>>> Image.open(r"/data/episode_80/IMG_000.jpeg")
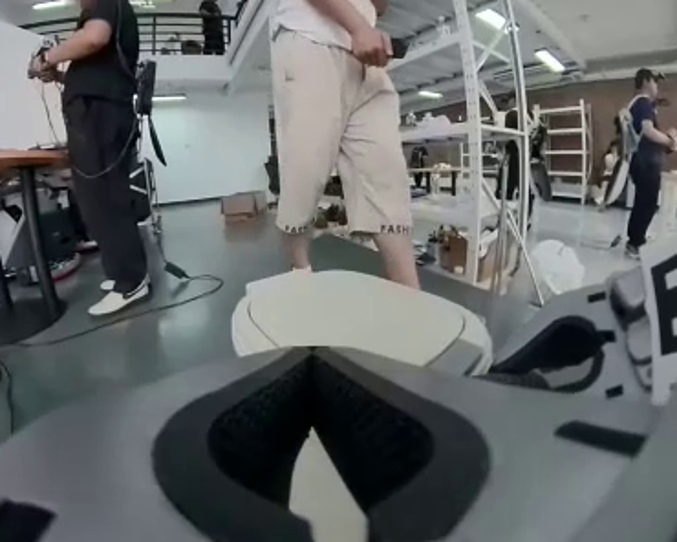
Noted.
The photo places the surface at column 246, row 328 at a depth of thirty centimetres.
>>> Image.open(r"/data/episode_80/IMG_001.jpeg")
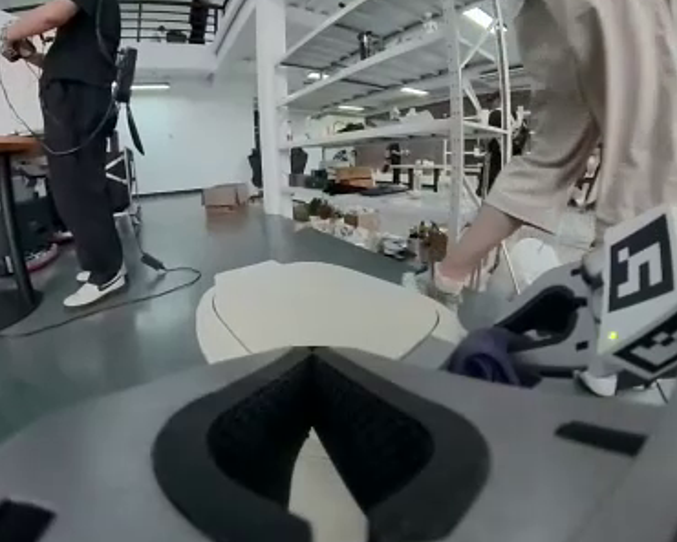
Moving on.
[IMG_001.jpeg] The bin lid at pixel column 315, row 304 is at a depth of thirty centimetres.
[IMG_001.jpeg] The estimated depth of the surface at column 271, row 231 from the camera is two hundred twenty-three centimetres.
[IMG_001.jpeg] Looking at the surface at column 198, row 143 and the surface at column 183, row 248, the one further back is the surface at column 198, row 143.
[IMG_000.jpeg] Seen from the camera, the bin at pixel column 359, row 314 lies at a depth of thirty-one centimetres.
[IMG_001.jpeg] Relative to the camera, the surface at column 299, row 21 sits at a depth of two hundred forty-six centimetres.
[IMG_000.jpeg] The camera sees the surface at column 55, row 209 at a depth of one hundred thirty-one centimetres.
